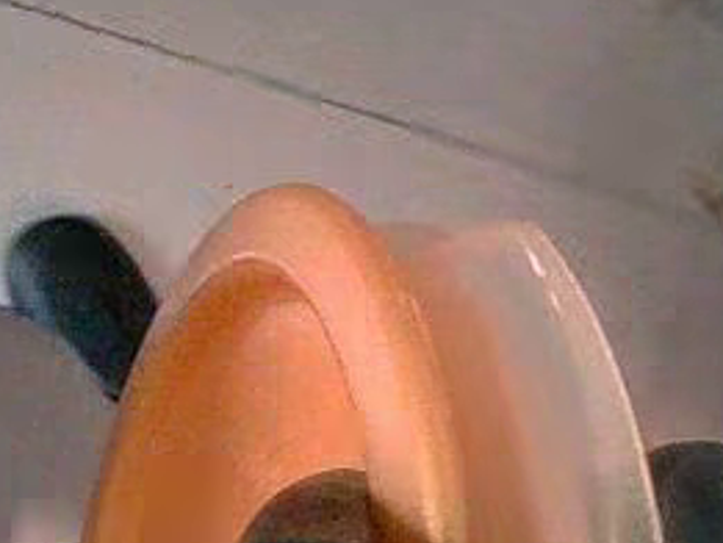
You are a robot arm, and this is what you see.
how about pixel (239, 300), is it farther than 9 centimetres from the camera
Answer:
Yes
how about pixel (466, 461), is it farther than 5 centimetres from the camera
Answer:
Yes
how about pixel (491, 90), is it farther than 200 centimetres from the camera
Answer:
No
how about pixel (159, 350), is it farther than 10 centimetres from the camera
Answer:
Yes
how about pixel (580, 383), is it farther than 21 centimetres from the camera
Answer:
No
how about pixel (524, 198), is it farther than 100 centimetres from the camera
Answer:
No
